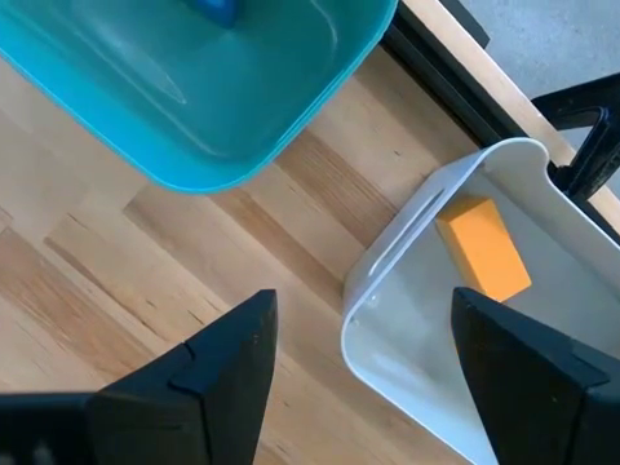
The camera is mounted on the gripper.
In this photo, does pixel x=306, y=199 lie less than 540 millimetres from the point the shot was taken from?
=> yes
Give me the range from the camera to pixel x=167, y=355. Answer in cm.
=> 7.1 centimetres
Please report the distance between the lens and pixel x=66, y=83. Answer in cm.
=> 20.2 centimetres
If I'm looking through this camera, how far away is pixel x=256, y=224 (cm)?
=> 27.3 centimetres
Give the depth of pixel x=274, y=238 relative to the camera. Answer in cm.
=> 27.5 centimetres
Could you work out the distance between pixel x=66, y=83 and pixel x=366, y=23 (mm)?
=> 147 millimetres
